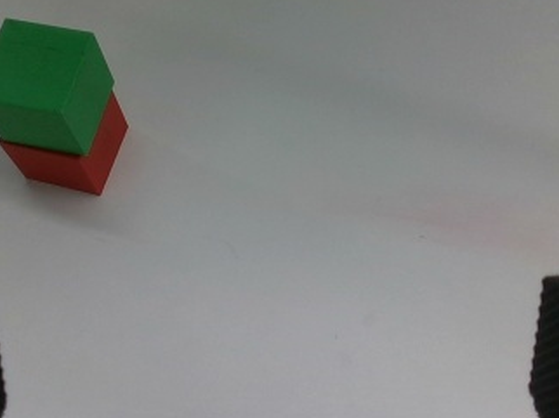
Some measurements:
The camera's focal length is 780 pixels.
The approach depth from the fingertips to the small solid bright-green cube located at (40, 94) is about 279 millimeters.
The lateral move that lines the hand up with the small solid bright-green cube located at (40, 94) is 111 millimeters left.
